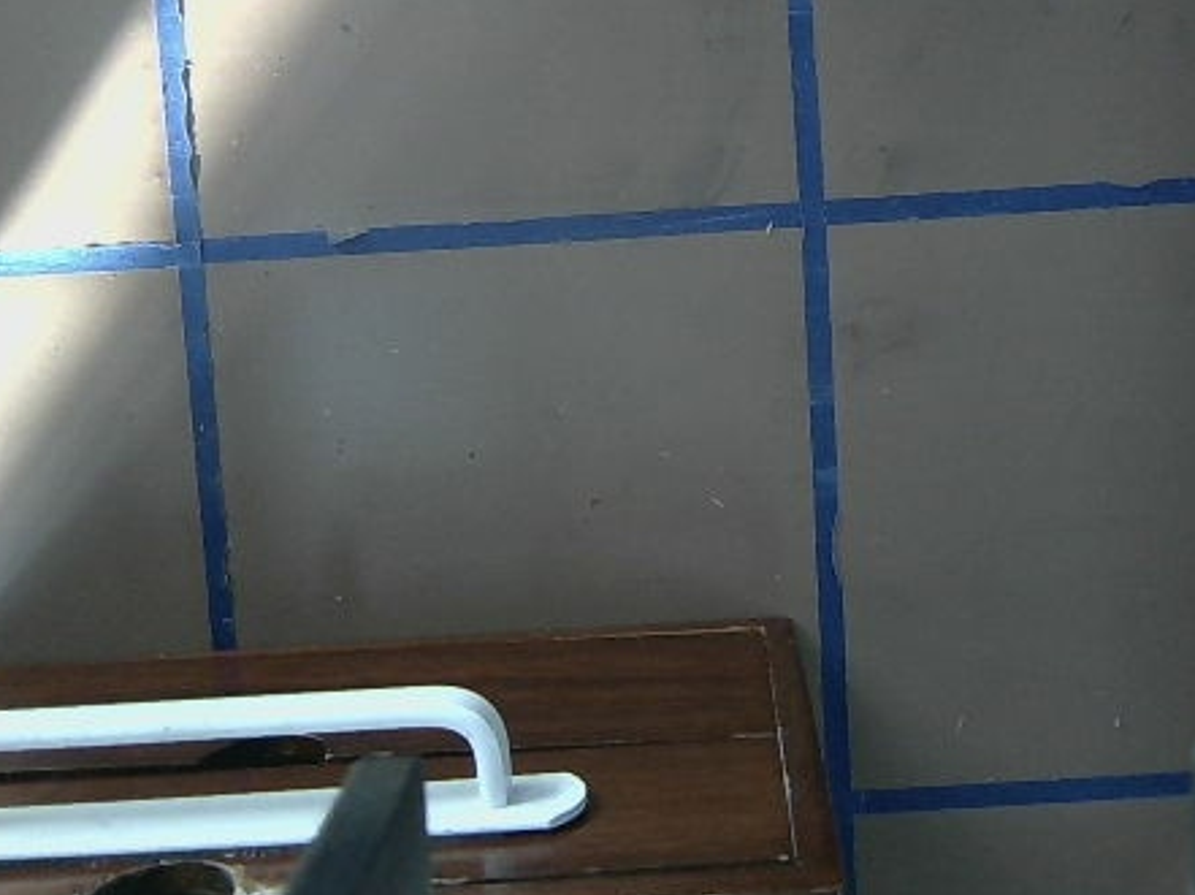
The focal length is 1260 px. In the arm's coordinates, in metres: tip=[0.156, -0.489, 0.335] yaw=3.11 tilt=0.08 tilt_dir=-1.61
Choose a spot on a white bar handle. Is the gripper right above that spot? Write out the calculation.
White bar handle: at (459, 709)
Spot straight below the gripper: (747, 446)
Gap right in the image ≈ -0.082 m
Gap up in the image ≈ -0.049 m
Image right, in the arm's axes = (cos(yaw), sin(yaw)) = (cos(3.11), sin(3.11)) = (-1.000, 0.032)
Image up, in the arm's axes = (-sin(yaw), cos(yaw)) = (-0.032, -1.000)
Move = gap right * image right + gap up * image up = -0.082 * (-1.000, 0.032) + (-0.049) * (-0.032, -1.000) = (0.084, 0.046) m
Goal = tip + move = (0.156, -0.489) + (0.084, 0.046) = (0.240, -0.443) m
Length of the move = sqrt(0.084^2 + 0.046^2) = 0.096 m
Lined up (within 0.02 m)? 0.096 >= 0.02, so no
